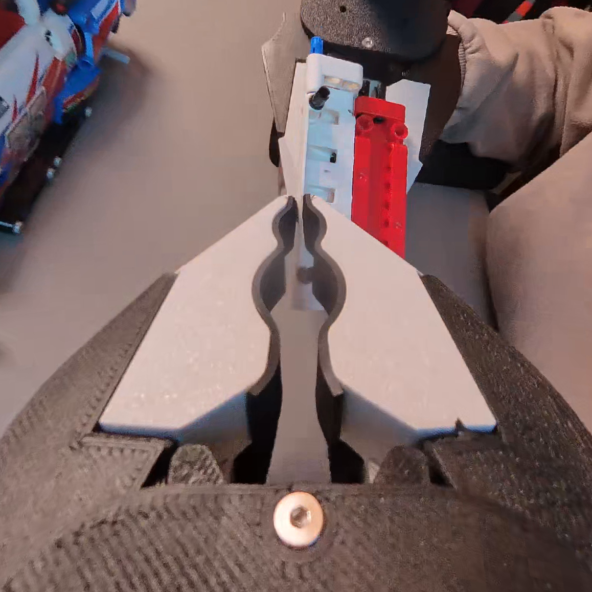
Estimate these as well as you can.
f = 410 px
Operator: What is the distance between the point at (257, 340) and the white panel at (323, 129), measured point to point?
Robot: 112 mm
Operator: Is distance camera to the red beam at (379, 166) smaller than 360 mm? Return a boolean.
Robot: true
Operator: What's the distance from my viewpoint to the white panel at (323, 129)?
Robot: 161 mm
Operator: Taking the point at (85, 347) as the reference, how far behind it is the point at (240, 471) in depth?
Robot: 90 mm
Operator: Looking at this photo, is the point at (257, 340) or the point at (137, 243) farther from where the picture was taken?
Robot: the point at (137, 243)
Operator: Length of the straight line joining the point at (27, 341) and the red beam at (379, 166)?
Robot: 151 mm
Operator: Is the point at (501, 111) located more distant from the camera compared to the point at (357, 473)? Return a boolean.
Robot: true
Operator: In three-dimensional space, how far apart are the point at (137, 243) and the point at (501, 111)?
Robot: 299 mm
